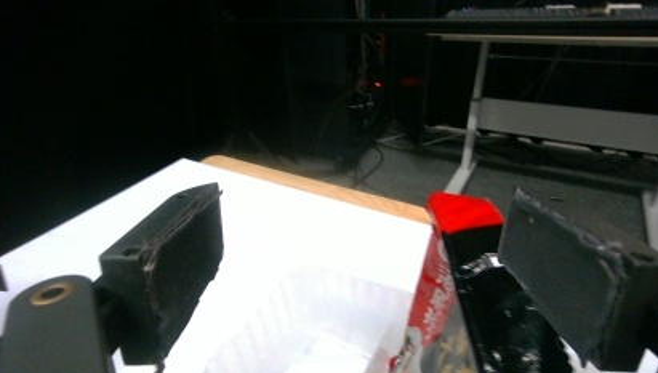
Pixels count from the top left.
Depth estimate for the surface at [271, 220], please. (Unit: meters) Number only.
0.52

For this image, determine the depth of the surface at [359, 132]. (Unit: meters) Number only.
1.97

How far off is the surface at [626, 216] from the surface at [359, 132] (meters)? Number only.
1.26

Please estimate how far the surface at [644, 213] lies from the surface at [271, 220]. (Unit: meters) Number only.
1.65

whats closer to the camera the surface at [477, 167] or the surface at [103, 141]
surface at [103, 141]

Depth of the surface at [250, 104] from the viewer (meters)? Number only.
1.63

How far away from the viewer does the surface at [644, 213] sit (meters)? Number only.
1.43

